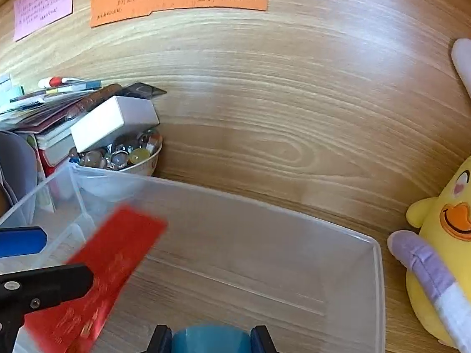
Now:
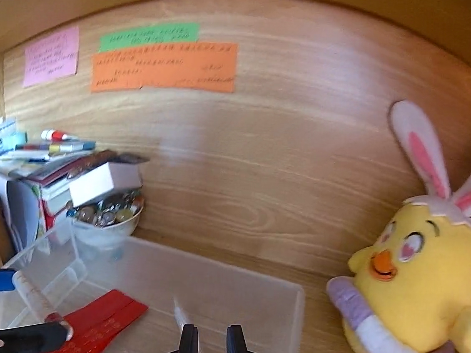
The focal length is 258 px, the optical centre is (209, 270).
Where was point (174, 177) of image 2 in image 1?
[198, 110]
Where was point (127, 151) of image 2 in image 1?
[138, 83]
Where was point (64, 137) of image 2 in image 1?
[63, 80]
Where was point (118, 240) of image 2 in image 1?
[133, 186]
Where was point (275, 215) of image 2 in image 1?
[323, 153]
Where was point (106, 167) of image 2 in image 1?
[114, 101]
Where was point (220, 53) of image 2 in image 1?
out of view
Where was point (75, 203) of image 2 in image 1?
[79, 149]
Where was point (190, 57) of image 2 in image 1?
out of view
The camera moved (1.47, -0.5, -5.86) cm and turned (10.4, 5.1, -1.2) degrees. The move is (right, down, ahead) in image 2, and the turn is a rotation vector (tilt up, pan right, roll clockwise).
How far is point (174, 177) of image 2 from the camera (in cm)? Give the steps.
Same point in image 1: (198, 110)
Lens distortion: too large to triangulate
Estimated depth ≈ 32.9 cm
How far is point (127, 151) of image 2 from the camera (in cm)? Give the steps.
Same point in image 1: (138, 83)
Lens distortion: too large to triangulate
Estimated depth ≈ 32.5 cm
